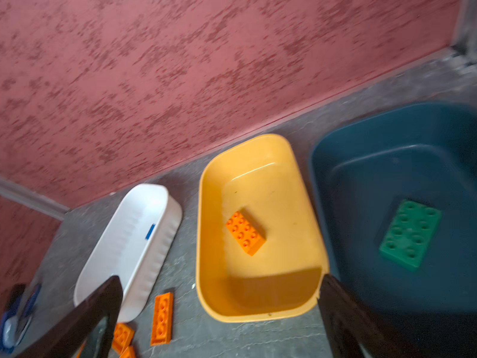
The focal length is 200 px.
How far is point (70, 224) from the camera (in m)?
0.719
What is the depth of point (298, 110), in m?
0.438
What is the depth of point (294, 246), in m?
0.283
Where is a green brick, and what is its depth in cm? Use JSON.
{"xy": [410, 234], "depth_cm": 21.0}
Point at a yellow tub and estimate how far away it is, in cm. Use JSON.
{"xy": [275, 288], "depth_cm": 26.8}
